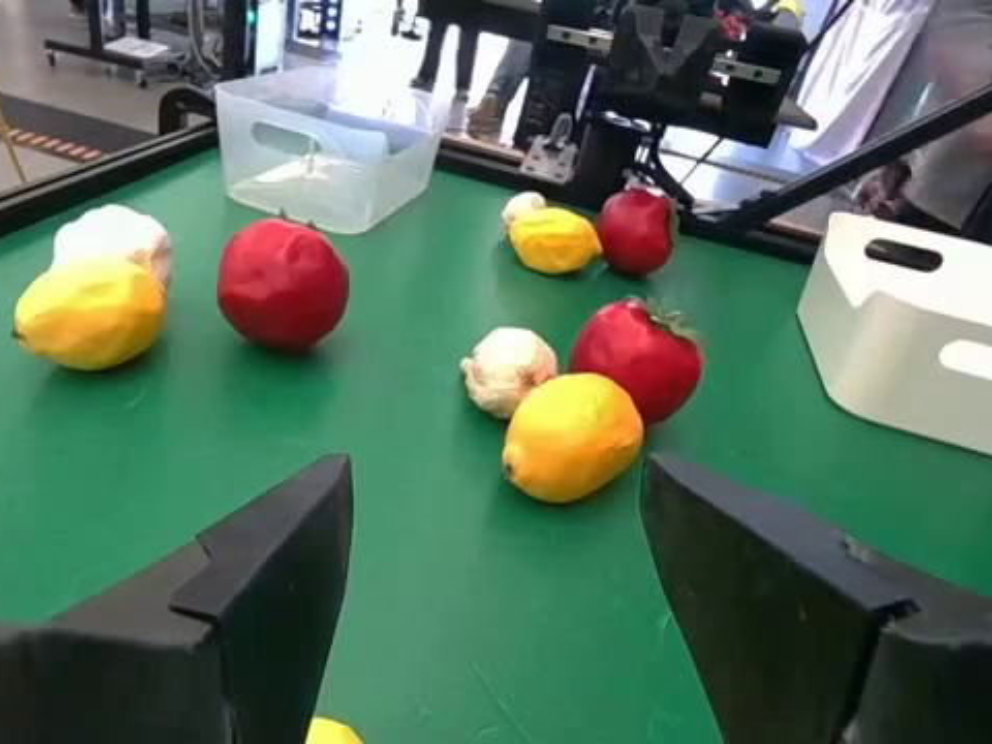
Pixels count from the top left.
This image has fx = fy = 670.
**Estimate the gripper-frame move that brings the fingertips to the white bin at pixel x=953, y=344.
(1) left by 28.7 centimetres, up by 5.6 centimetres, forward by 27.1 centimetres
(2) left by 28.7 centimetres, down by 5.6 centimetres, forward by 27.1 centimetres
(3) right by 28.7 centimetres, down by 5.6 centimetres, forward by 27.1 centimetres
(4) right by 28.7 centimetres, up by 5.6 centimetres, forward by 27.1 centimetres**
3

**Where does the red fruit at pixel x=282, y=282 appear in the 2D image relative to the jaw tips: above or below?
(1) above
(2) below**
1

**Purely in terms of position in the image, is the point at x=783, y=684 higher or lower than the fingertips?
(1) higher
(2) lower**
2

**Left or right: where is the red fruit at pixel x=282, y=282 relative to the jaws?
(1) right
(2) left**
2

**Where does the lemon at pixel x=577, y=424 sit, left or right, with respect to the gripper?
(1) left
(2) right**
2

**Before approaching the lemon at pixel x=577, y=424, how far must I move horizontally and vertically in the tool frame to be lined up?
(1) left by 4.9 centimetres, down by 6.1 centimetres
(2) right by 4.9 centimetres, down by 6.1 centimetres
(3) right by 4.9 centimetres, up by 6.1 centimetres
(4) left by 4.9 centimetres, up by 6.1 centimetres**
2

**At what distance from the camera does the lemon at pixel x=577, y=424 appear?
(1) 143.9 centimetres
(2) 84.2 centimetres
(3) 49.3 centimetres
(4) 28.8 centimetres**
4

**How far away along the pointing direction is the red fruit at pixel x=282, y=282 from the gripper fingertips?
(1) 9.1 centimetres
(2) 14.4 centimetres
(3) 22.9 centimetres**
3

